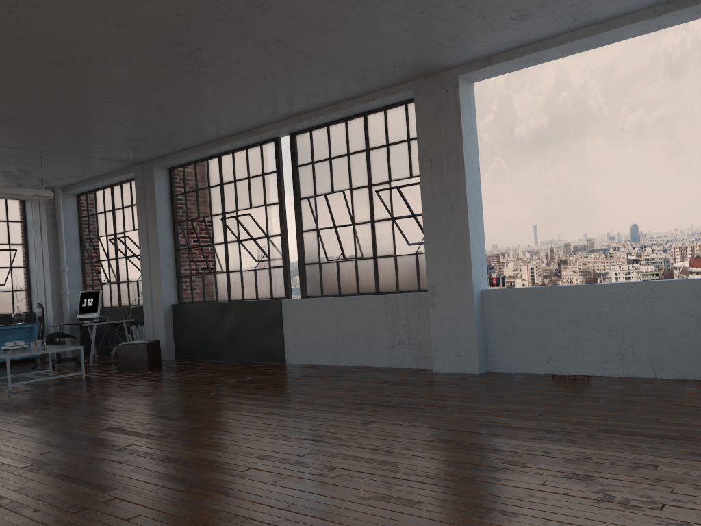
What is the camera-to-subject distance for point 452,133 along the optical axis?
6502 mm

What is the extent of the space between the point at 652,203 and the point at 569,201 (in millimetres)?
4601

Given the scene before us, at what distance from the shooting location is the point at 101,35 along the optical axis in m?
5.06

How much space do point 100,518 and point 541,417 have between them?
2.97m

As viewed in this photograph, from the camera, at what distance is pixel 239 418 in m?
5.06

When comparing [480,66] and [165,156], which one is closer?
[480,66]

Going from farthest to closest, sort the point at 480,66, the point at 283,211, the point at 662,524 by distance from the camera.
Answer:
the point at 283,211, the point at 480,66, the point at 662,524

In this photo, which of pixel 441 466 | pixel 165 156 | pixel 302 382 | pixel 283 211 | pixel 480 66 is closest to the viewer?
pixel 441 466

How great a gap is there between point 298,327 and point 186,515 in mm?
5353

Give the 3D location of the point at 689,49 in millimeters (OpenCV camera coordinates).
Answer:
(13975, -9502, 25052)

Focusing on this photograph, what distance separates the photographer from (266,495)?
10.3 feet

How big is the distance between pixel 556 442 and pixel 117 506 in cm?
254

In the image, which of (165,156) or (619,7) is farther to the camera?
(165,156)

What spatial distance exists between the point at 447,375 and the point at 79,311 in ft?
24.0

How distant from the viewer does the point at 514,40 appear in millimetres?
5789

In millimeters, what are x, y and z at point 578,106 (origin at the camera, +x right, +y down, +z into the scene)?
(11576, -8789, 30771)

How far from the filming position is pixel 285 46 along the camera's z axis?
555 centimetres

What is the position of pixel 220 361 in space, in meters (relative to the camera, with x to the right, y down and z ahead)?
(-1.99, 1.24, 9.25)

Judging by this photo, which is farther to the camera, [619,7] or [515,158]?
[515,158]

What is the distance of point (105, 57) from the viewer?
5529mm

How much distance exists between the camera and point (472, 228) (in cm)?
648

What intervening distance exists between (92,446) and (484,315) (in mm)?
4038

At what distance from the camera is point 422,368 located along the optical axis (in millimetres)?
7066
